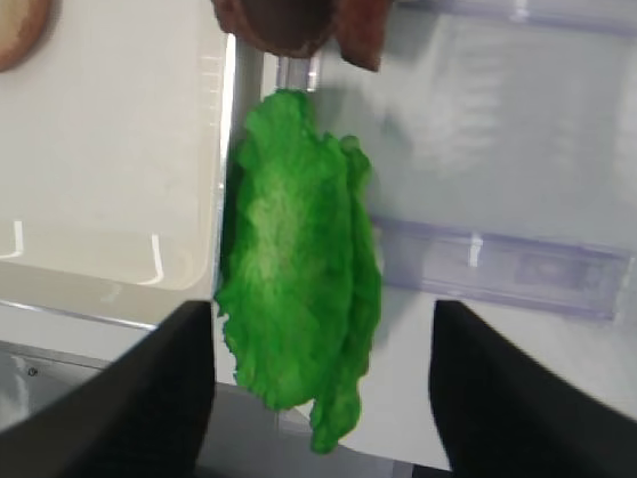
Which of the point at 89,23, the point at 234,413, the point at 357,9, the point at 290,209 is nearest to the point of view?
the point at 357,9

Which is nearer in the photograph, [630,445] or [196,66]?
[630,445]

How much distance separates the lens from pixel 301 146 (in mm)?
190

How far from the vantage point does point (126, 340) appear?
29.6cm

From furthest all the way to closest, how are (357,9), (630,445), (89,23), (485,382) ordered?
(89,23), (357,9), (485,382), (630,445)

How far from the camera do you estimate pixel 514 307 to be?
266 mm

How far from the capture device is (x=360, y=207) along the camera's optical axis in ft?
0.588

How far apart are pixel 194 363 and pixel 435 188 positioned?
17.4cm

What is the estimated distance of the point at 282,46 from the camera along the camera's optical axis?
0.625ft

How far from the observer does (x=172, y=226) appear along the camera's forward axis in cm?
27.4

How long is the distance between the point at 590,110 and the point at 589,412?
0.196 metres

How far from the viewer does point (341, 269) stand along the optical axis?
16.8cm

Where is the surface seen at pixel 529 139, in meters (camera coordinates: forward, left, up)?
(0.243, -0.092, 0.044)

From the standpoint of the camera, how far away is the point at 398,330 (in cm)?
27.6

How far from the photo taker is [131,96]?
25.8 centimetres

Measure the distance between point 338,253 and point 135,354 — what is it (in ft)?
0.282

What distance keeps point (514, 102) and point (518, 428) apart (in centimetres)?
19.4

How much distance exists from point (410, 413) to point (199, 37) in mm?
209

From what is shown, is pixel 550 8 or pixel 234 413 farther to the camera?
pixel 234 413

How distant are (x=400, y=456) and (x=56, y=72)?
0.837 ft

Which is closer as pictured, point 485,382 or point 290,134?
point 485,382

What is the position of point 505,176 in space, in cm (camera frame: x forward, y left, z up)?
(24.9, -8.4, 2.8)

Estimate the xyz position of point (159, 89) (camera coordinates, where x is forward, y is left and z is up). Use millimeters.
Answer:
(255, 73, 69)
